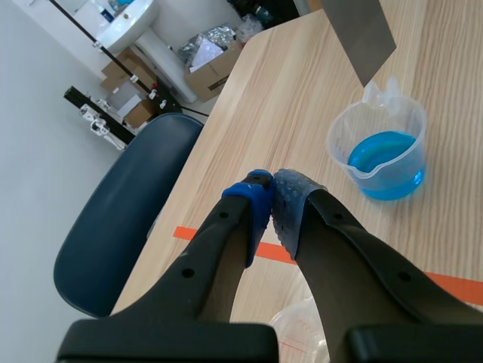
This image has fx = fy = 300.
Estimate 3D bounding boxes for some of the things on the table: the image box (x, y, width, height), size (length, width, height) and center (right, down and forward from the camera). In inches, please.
- clear plastic measuring cup: [327, 77, 100, 123]; [4.1, 3.6, 3.5]; [6.0, -1.3, 12.7] in

